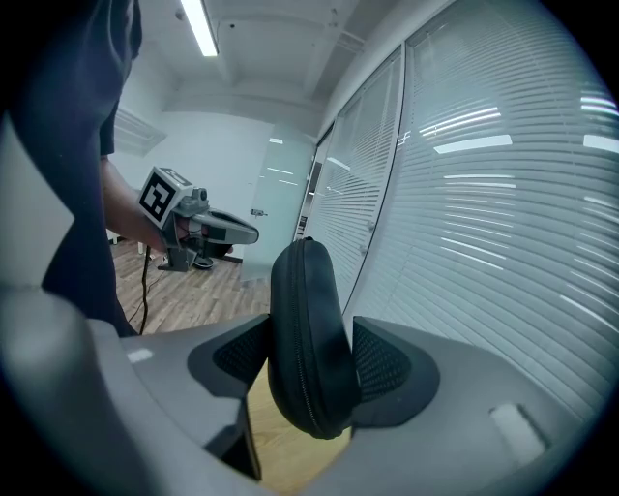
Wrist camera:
Q1. Using depth, how far is pixel [225, 139] from pixel [307, 189]?
[A] 5.4 ft
[B] 3.8 ft
A1. A

Q2. depth of pixel [280, 189]
[A] 3.1 ft
[B] 4.8 ft
[C] 7.6 ft
A2. C

Q3. camera to pixel [179, 288] distance pls
[A] 4.7 ft
[B] 7.4 ft
A3. A

